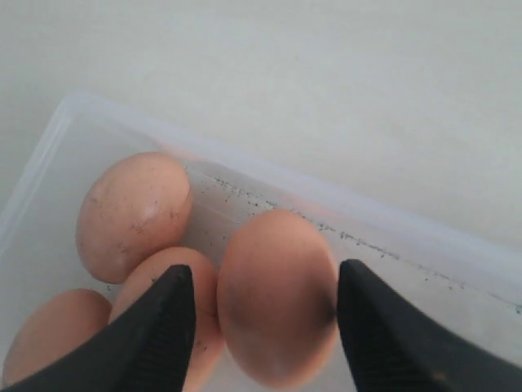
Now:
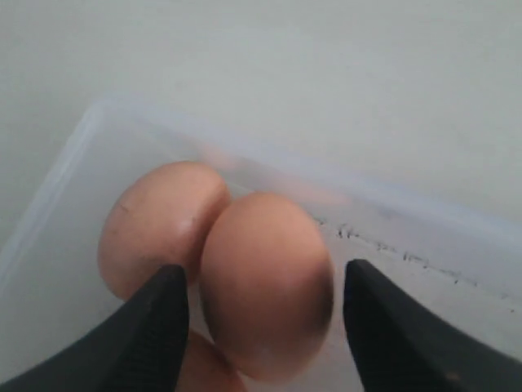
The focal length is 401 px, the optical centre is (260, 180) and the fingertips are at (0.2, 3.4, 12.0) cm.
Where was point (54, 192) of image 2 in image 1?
[34, 180]
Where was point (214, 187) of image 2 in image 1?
[180, 179]
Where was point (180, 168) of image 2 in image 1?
[147, 161]
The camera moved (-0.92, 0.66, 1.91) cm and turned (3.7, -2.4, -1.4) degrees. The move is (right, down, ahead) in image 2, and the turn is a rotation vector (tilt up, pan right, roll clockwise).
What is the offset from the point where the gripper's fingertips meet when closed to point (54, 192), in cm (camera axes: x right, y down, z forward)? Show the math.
In image 1: (34, 180)
Lens distortion: small
With the camera's turn undone = (34, 180) rotated by (-3.7, 2.4, 1.4) degrees = (55, 200)
Disparity in y = 200 − 192 = 8 px, too small to triangulate
Depth by eye ≈ 22.8 cm
Right of the camera = (x − centre x) × depth ÷ focal length = (54 − 260) × 22.8 ÷ 401 = -11.7 cm
Down from the camera = (y − centre y) × depth ÷ focal length = (192 − 180) × 22.8 ÷ 401 = 0.7 cm
From the fingertips = (right, down, depth) − fingertips = (-11.7, 0.7, 22.8) − (0.2, 3.4, 12.0) = (-11.9, -2.7, 10.8) cm
Would closing now pinch that exact spot? no
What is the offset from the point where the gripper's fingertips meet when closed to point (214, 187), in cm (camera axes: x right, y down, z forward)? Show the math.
In image 1: (180, 179)
Lens distortion: small
With the camera's turn undone = (180, 179) rotated by (-3.7, 2.4, 1.4) degrees = (197, 203)
Disparity in x = 197 − 214 = -17 px
Pixels from centre = 197 − 260 = -63 px
Depth = (focal length × move right − pixels from centre × move ahead) ÷ disparity = (401 × (-0.92) − (-63) × 1.91) ÷ (-17) = (-368.92 − (-120.33)) ÷ (-17) = -248.59 ÷ (-17) = 14.6 cm
Right of the camera = (x − centre x) × depth ÷ focal length = (214 − 260) × 14.6 ÷ 401 = -1.7 cm
Down from the camera = (y − centre y) × depth ÷ focal length = (187 − 180) × 14.6 ÷ 401 = 0.3 cm
From the fingertips = (right, down, depth) − fingertips = (-1.7, 0.3, 14.6) − (0.2, 3.4, 12.0) = (-1.9, -3.1, 2.6) cm
Would closing now pinch that exact spot? no
